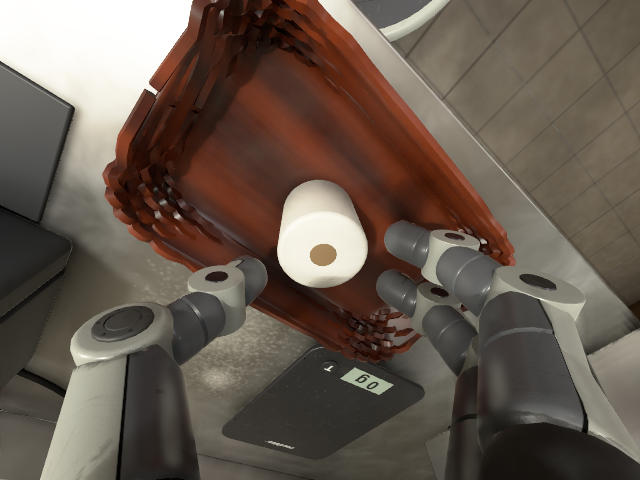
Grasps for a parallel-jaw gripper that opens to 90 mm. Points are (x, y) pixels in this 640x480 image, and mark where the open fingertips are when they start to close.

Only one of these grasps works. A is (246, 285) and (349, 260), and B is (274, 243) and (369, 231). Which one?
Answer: B

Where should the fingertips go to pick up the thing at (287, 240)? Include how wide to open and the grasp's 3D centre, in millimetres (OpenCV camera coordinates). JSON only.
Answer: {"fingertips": [[265, 234], [376, 221]], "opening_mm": 74, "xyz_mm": [0, -8, 171]}

